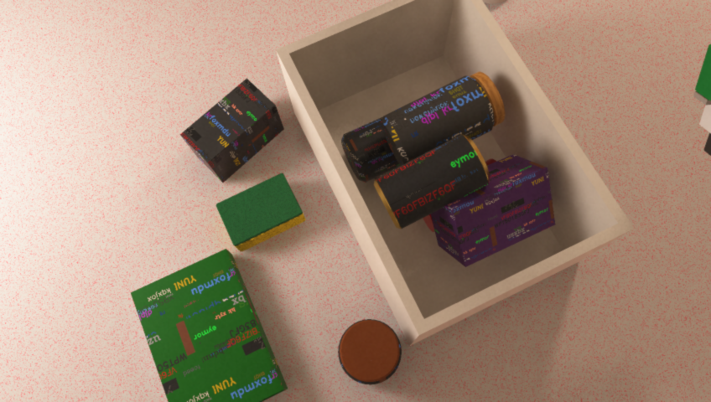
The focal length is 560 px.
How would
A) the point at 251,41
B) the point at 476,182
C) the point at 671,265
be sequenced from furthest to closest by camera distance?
1. the point at 251,41
2. the point at 671,265
3. the point at 476,182

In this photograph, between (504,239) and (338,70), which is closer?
(504,239)

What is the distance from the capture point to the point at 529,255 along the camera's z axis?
0.760m

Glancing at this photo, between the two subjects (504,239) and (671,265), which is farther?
(671,265)

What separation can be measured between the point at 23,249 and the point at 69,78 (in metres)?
0.278

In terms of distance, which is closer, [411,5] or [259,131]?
[411,5]

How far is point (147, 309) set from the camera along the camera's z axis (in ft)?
2.373

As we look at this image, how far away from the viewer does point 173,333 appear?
71.2 cm

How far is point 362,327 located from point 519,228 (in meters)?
0.223

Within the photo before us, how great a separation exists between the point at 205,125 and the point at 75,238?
0.254 meters

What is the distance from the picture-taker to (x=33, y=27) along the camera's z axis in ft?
2.984

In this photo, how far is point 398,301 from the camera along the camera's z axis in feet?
2.004

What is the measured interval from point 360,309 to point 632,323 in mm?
358

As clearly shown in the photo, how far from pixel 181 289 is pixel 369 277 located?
25.0 centimetres

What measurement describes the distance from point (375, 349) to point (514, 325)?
0.732 ft

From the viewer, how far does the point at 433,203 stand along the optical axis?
0.628 meters

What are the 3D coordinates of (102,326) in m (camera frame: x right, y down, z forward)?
(-0.343, 0.170, 0.752)

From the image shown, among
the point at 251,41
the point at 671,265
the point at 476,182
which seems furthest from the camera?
the point at 251,41

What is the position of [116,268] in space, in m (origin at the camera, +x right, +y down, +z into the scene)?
(-0.334, 0.094, 0.777)

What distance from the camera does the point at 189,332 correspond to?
0.712 metres

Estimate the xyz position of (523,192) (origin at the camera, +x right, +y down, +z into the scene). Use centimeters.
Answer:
(19.8, -1.0, 65.2)

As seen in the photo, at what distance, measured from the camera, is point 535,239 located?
76.7cm

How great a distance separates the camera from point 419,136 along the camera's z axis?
667mm
